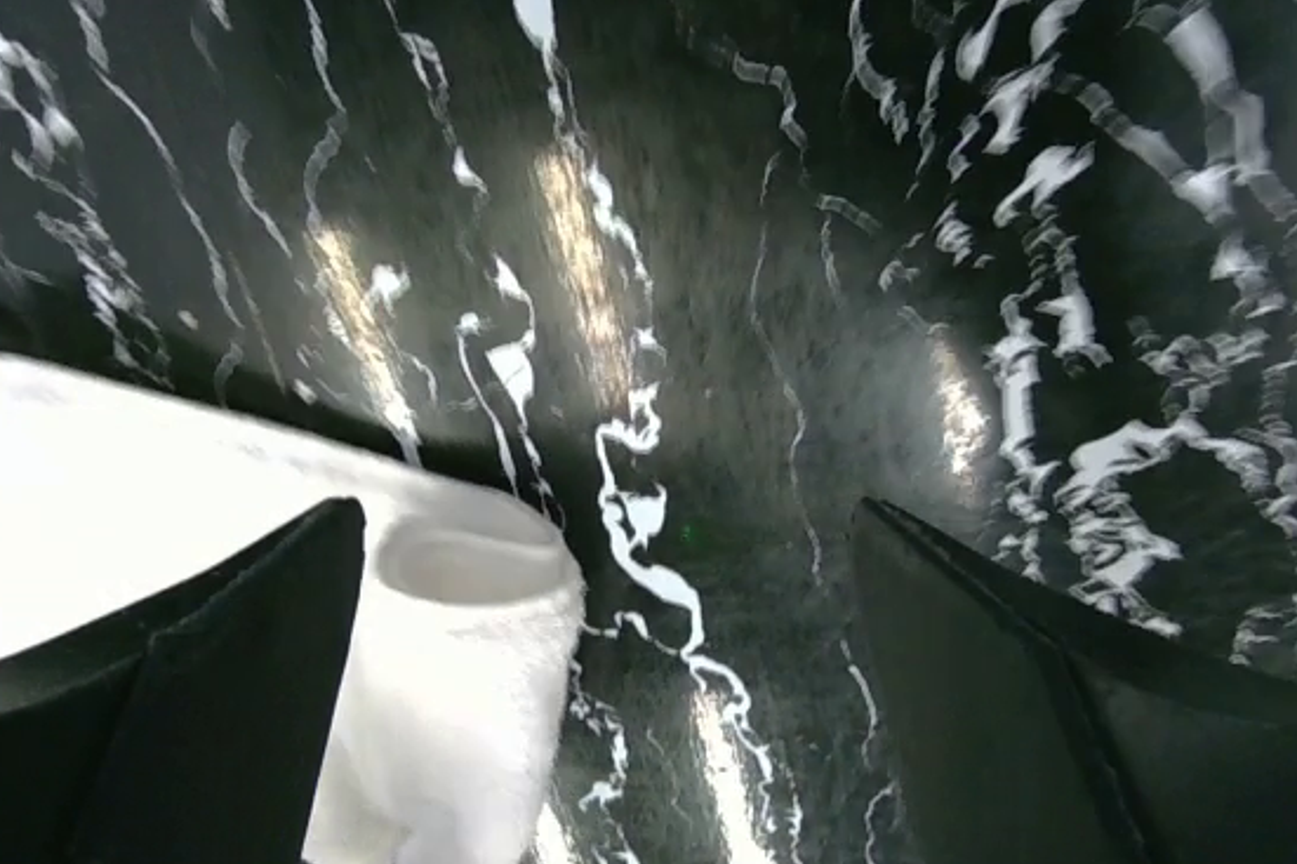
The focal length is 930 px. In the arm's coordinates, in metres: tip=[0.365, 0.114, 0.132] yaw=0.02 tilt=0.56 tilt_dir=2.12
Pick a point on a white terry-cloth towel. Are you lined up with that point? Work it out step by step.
White terry-cloth towel: pixel (31, 495)
Where the gripper would land: (743, 306)
Gap right in the picture ≈ -0.279 m
Gap up in the picture ≈ -0.097 m
Picture right, in the arm's axes = (cos(yaw), sin(yaw)) = (cos(0.02), sin(0.02)) = (1.000, 0.020)
Picture up, in the arm's axes = (-sin(yaw), cos(yaw)) = (-0.020, 1.000)
Move = gap right · picture right + gap up · picture up = -0.279 · (1.000, 0.020) + (-0.097) · (-0.020, 1.000) = (-0.277, -0.103) m
Target = tip + move = (0.365, 0.114) + (-0.277, -0.103) = (0.088, 0.011) m
Distance to move = √((-0.277)² + (-0.103)²) = 0.296 m
Lined up (within 0.02 m)? 0.296 ≥ 0.02, so no
